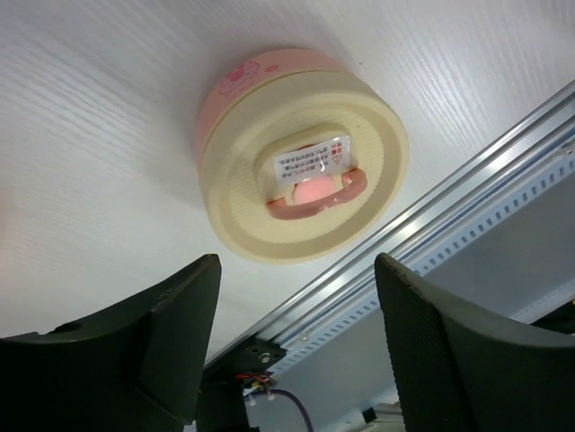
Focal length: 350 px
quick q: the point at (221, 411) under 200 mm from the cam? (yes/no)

No

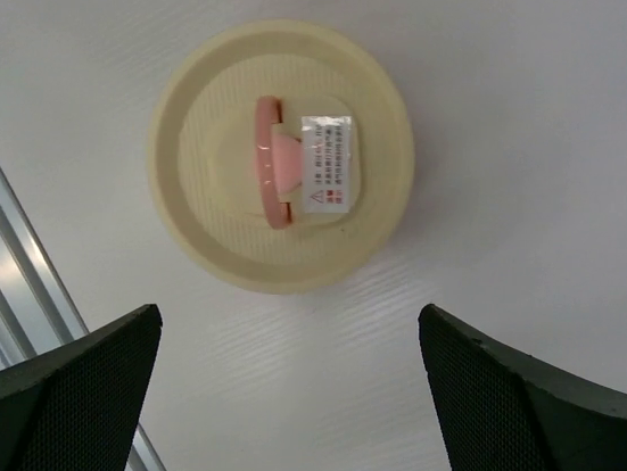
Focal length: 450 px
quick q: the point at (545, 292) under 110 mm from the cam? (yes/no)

No

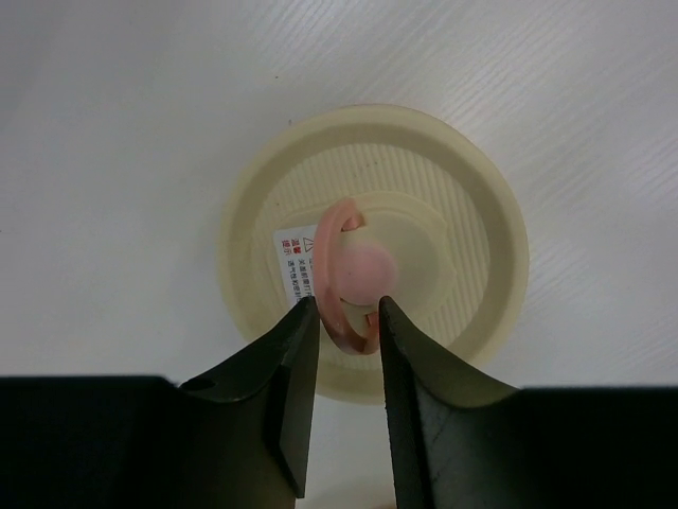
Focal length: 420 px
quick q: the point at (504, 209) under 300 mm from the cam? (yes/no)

Yes

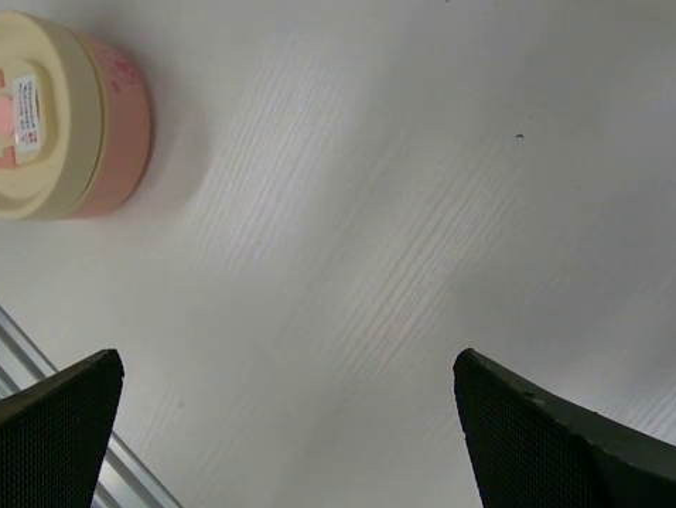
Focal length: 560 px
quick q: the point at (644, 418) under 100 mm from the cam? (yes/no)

No

